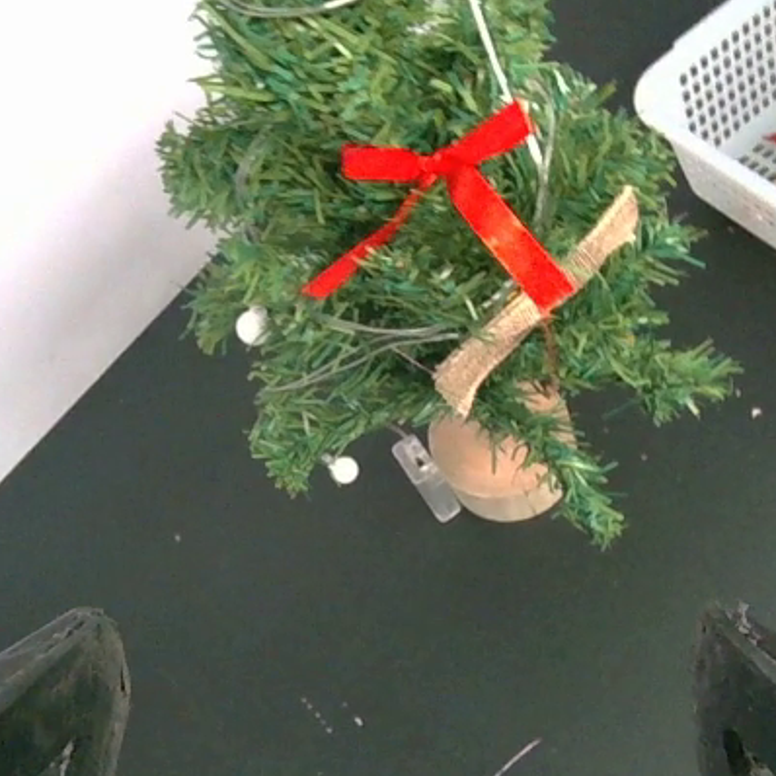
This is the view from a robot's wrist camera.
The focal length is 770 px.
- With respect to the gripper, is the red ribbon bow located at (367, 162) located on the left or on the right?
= left
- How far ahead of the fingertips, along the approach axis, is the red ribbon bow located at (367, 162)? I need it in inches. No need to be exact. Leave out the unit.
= 8
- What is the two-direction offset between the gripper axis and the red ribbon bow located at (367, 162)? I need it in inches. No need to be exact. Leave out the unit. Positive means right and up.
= [-1, 1]
